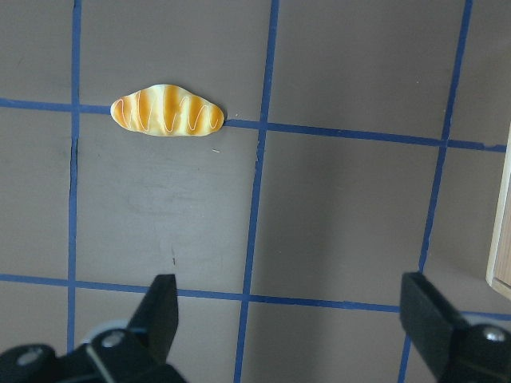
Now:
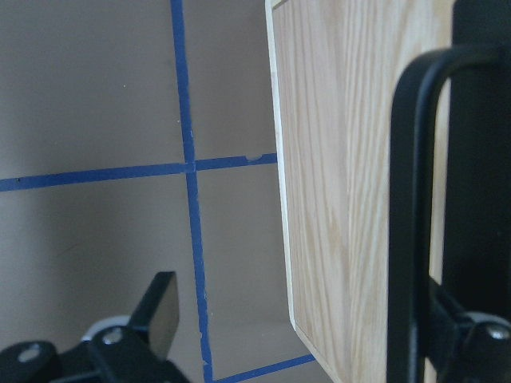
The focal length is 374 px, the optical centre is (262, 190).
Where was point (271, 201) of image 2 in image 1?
[493, 181]
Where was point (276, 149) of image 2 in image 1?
[507, 144]
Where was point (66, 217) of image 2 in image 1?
[359, 160]
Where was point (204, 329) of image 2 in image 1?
[421, 265]
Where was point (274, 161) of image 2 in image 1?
[503, 151]
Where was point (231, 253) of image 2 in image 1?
[455, 212]
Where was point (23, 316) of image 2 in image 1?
[316, 219]
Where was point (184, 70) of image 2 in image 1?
[457, 77]
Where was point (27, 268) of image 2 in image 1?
[327, 188]
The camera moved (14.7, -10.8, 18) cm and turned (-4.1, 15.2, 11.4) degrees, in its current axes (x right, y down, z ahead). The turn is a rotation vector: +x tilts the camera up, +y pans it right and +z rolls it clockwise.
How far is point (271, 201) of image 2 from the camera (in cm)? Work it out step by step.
Match in image 1: (493, 181)
Lens distortion: small
Corrected for the turn = (493, 181) rotated by (4.1, -15.2, -11.4) degrees = (367, 125)
Parallax in x = 367 - 271 = 96 px
Pixels from centre = 367 - 262 = 105 px
Depth = (focal length * move right - pixels from centre * move ahead) / parallax = (374 * 14.7 - 105 * 18) / 96 = (5497.8 - 1890) / 96 = 3607.8 / 96 = 37.6 cm
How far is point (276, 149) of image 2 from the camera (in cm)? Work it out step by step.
Match in image 1: (507, 144)
Lens distortion: small
Corrected for the turn = (507, 144) rotated by (4.1, -15.2, -11.4) degrees = (372, 90)
Parallax in x = 372 - 276 = 96 px
Pixels from centre = 372 - 262 = 110 px
Depth = (focal length * move right - pixels from centre * move ahead) / parallax = (374 * 14.7 - 110 * 18) / 96 = (5497.8 - 1980) / 96 = 3517.8 / 96 = 36.6 cm
